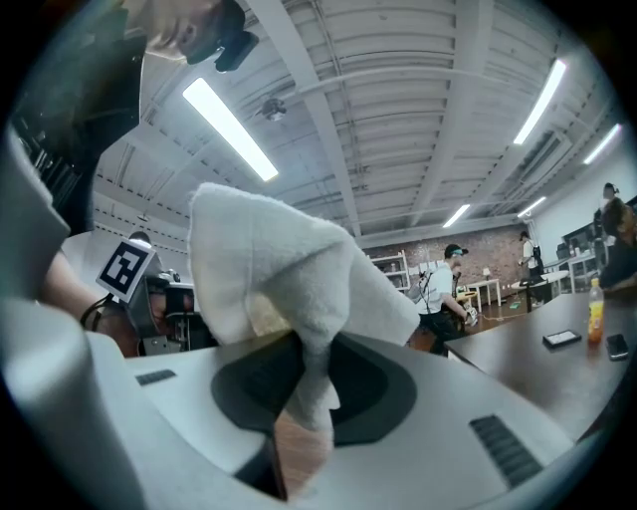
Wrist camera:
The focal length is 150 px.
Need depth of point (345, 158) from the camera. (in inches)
~79.5in

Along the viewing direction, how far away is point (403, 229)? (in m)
~3.939m

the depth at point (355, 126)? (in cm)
~149.7cm

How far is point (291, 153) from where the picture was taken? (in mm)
~1869mm

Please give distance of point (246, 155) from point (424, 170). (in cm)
~283.8cm

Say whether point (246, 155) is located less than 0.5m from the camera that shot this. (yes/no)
No

